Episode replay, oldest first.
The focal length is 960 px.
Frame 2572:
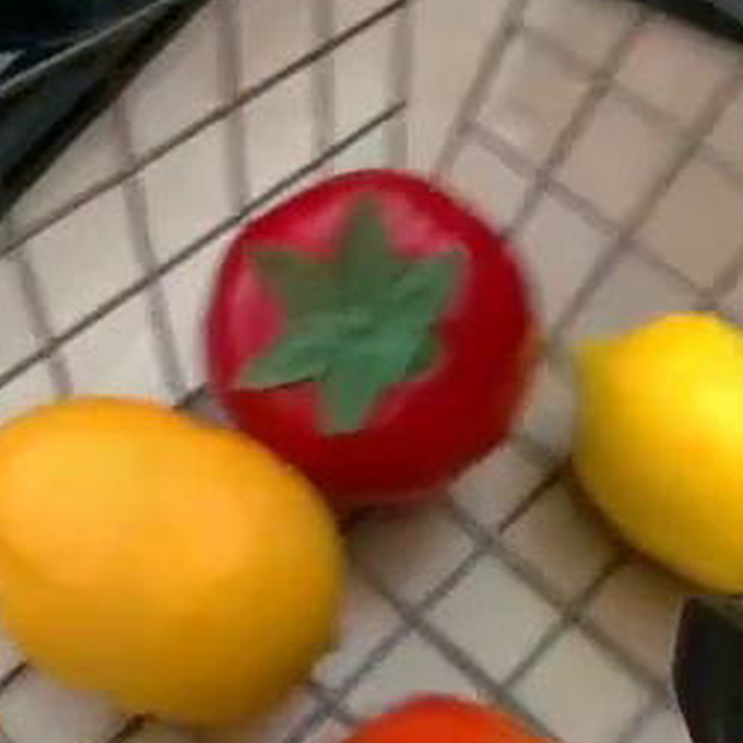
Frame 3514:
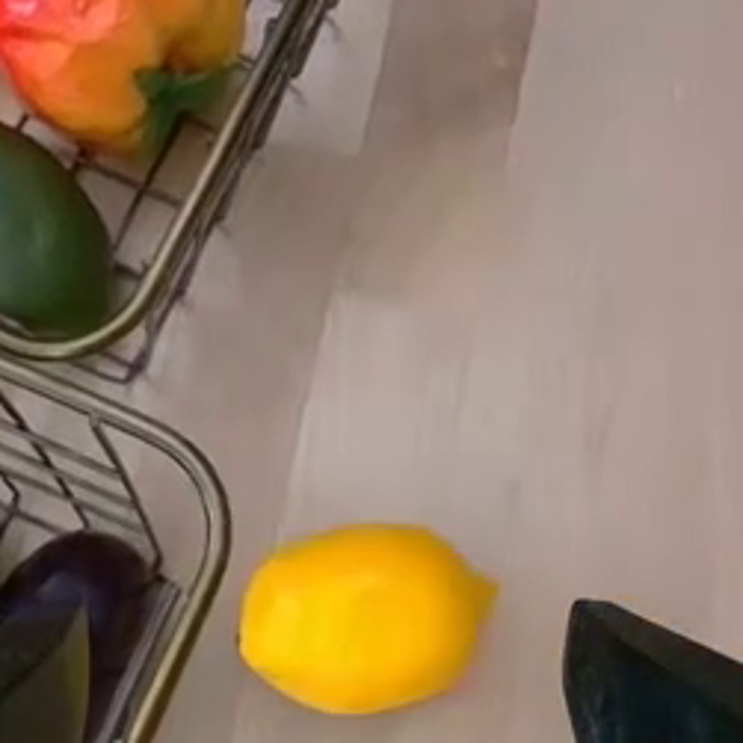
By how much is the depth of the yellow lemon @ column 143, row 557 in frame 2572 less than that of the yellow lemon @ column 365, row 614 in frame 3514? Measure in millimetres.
80 mm
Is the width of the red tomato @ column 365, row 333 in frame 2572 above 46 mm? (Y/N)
Y
